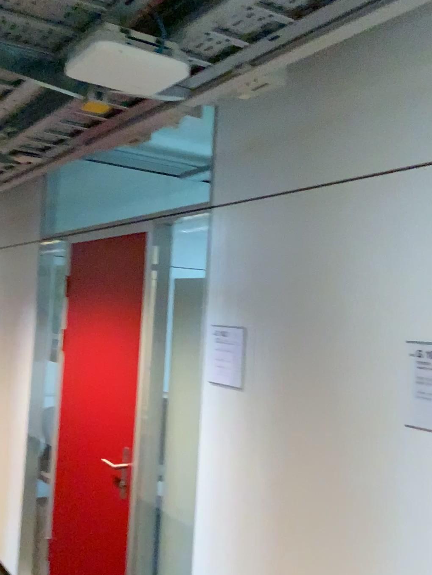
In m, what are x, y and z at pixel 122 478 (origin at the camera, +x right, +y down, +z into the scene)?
(-0.41, 0.83, 2.98)

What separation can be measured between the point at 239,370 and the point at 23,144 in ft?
3.72

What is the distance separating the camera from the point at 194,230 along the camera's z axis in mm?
2862

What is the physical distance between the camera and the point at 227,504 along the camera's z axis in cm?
235

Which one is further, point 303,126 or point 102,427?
point 102,427

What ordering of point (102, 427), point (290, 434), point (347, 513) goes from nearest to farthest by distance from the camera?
point (347, 513)
point (290, 434)
point (102, 427)

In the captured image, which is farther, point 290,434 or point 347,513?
point 290,434

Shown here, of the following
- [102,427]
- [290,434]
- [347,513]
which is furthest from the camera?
[102,427]

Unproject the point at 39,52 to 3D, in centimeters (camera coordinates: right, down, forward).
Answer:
(-40, -53, 152)

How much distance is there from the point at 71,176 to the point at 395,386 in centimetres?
281

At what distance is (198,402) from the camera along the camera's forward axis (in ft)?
8.75

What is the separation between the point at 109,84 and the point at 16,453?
337 cm

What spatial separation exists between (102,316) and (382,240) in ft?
6.03

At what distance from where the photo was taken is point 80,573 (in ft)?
10.9

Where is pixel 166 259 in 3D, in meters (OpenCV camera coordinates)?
(-0.22, -0.12, 2.95)

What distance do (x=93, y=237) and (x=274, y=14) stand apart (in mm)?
2259

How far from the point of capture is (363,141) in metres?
1.88

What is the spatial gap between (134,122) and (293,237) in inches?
23.9

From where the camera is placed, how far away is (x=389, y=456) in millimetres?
1733

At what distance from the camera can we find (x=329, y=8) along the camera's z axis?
1.25 metres

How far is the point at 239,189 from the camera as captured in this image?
2393 millimetres

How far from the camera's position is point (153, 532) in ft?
9.53
